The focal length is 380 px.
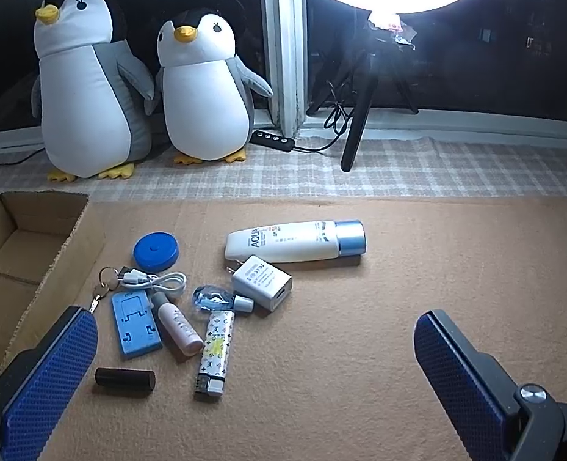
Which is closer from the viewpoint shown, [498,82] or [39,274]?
[39,274]

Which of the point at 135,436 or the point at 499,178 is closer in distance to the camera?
the point at 135,436

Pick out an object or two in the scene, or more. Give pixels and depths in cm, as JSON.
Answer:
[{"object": "white tube", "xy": [294, 241], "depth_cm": 37.9}, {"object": "blue phone stand", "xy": [133, 321], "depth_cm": 33.1}, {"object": "white charger plug", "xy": [260, 283], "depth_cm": 34.5}, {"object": "pink bottle", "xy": [177, 326], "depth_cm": 31.5}, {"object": "black cylinder", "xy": [124, 383], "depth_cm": 28.1}, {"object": "blue round case", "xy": [155, 251], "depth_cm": 38.8}]

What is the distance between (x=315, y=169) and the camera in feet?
1.68

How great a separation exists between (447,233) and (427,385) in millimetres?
193

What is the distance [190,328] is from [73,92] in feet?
1.15

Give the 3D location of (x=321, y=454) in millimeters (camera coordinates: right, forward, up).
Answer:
(32, 252, -172)

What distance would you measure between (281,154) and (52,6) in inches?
15.28

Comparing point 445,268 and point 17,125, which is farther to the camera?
point 17,125

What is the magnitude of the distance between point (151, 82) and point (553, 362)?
1.920 feet

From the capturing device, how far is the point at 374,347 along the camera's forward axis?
1.045 feet

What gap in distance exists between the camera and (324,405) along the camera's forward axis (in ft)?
0.92

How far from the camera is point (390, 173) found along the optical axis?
505 mm

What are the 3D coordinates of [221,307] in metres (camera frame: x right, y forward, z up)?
(-0.056, 0.338, -0.071)

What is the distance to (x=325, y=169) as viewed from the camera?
1.682 ft

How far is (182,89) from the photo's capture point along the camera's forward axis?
0.45m

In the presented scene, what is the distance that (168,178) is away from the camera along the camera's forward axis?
506 mm

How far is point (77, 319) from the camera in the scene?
0.314 ft
